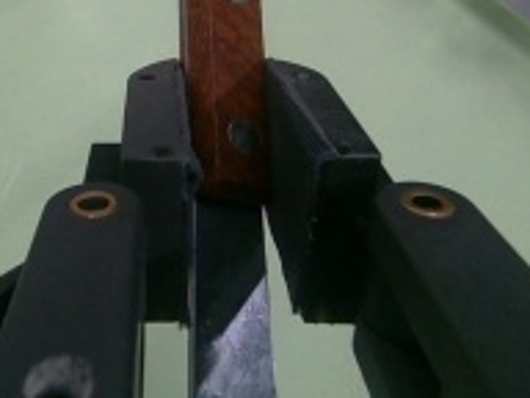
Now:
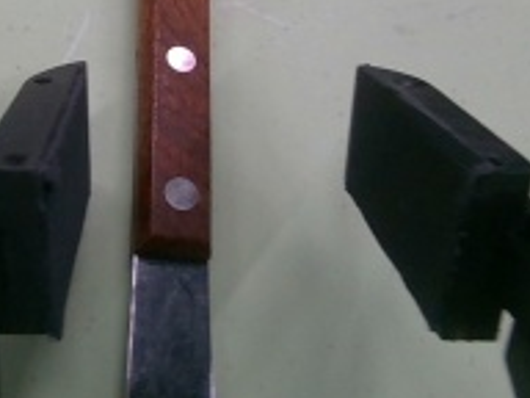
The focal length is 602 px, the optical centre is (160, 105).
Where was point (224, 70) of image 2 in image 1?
hidden
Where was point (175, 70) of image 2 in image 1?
moved
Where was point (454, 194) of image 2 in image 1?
on the gripper
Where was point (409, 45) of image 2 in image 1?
hidden
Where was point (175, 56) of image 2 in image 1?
moved
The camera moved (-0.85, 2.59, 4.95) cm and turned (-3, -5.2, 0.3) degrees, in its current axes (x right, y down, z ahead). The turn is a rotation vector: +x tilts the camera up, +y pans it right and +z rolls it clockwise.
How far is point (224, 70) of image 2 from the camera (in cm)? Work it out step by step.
Same point in image 1: hidden, so can't triangulate
Estimated depth ≈ 13.2 cm
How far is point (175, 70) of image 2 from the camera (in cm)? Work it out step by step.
Same point in image 1: it moved, so can't triangulate
Estimated depth ≈ 10.8 cm
